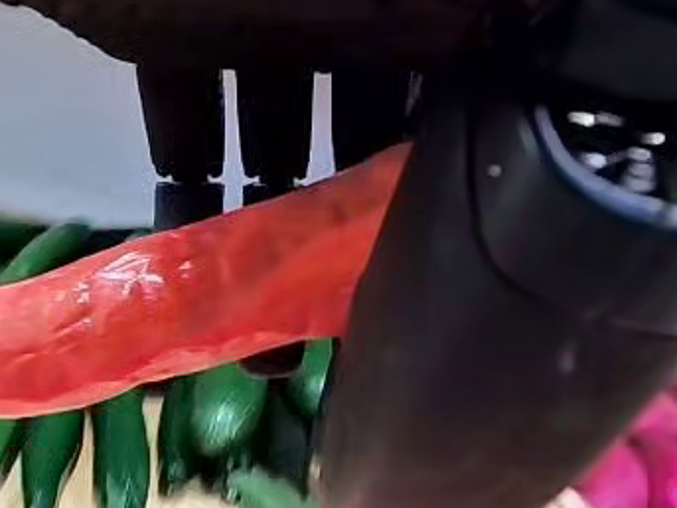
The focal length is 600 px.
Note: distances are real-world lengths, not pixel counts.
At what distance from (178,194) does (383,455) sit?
0.266ft

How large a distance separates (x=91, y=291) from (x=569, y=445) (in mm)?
83

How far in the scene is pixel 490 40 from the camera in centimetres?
5.9

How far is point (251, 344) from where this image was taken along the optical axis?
10.7cm

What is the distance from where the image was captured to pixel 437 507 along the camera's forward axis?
83 millimetres

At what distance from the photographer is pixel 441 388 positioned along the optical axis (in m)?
0.07

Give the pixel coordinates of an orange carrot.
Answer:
(125, 303)

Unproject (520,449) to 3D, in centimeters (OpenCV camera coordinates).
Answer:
(2.1, 2.3, 7.2)

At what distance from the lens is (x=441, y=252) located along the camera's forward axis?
63 mm

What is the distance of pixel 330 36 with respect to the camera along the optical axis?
0.236ft

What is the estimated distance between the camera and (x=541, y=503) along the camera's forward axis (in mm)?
80

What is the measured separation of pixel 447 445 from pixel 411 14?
0.05 m

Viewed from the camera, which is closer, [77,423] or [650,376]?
[650,376]

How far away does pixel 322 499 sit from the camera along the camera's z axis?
0.331ft

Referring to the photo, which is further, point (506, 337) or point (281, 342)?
point (281, 342)

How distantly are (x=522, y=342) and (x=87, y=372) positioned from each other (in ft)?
0.26

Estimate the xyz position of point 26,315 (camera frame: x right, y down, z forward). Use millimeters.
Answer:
(-57, 11, 109)

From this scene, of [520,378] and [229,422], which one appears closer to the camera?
[520,378]
